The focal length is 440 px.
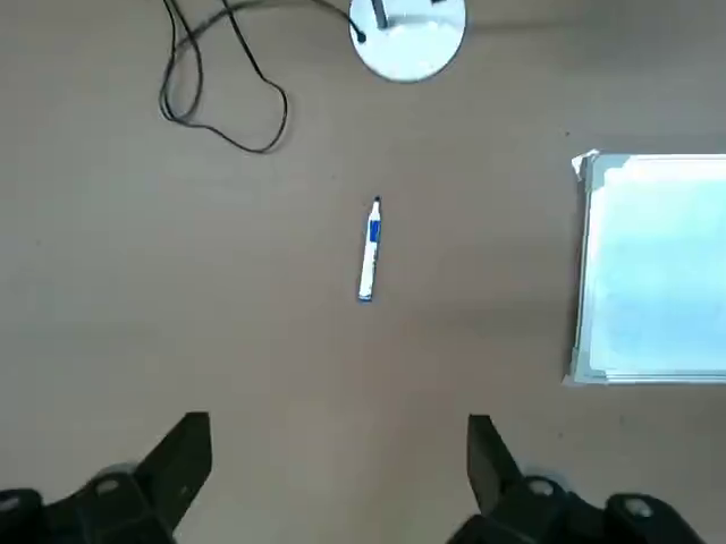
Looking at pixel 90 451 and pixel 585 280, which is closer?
pixel 585 280

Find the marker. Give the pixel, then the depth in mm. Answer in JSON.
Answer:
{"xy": [369, 251], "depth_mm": 575}

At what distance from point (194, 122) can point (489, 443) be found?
56.5 cm

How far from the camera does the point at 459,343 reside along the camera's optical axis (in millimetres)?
592

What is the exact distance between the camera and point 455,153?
0.554 meters

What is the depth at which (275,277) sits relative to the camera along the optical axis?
58.7cm

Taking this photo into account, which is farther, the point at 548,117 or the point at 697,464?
the point at 697,464

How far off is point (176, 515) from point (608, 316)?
585mm

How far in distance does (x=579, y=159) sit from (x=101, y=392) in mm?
720

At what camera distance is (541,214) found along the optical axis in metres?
0.562

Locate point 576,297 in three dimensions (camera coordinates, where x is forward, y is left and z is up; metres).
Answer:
(0.577, -0.279, -0.025)

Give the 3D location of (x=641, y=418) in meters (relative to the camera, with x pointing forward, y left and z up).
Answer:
(0.600, -0.380, -0.193)

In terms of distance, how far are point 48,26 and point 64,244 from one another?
27.3cm

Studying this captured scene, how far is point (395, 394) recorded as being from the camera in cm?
60.6

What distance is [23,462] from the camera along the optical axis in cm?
64.3

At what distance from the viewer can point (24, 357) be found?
618 mm

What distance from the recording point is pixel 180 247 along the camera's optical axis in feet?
1.923

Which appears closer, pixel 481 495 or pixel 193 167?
pixel 481 495
